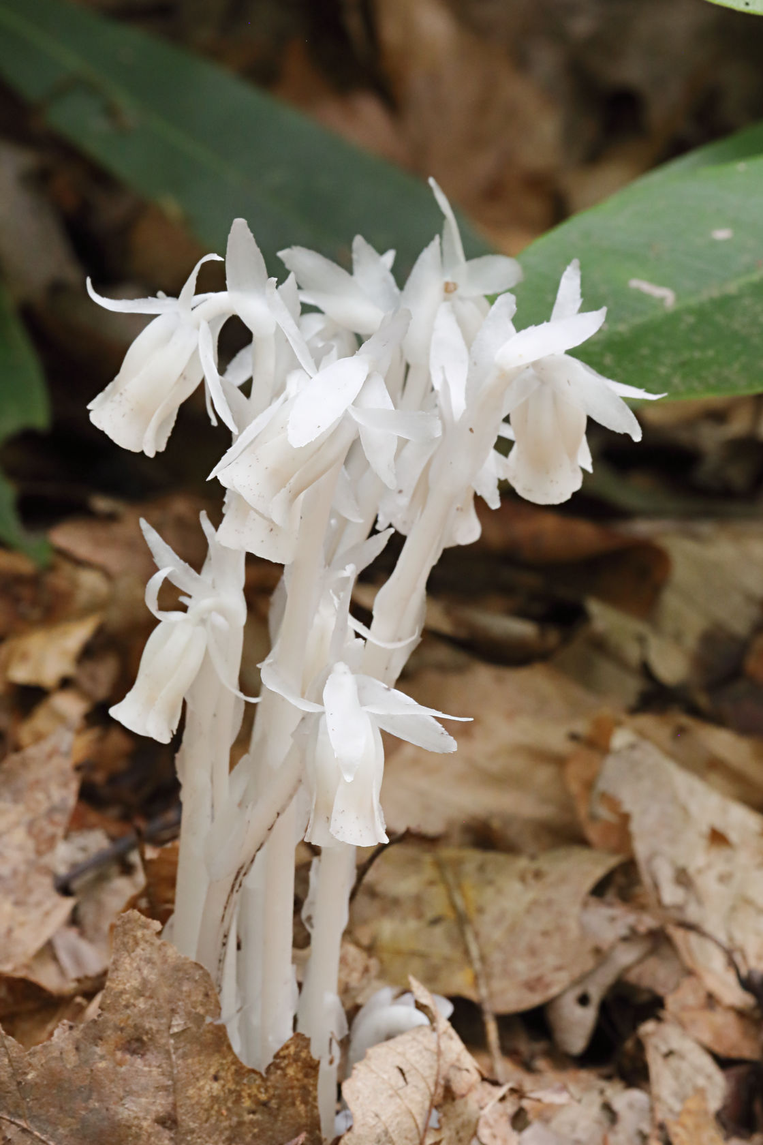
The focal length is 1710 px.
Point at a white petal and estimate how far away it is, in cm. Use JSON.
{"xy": [422, 301], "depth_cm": 25.8}
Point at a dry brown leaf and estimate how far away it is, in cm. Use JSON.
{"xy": [496, 921], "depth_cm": 32.9}
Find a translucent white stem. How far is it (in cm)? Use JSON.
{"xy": [195, 807], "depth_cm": 26.7}
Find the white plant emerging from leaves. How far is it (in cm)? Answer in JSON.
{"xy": [315, 512], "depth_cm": 24.5}
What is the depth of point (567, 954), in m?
0.319
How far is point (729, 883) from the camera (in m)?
0.349
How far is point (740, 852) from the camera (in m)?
0.356
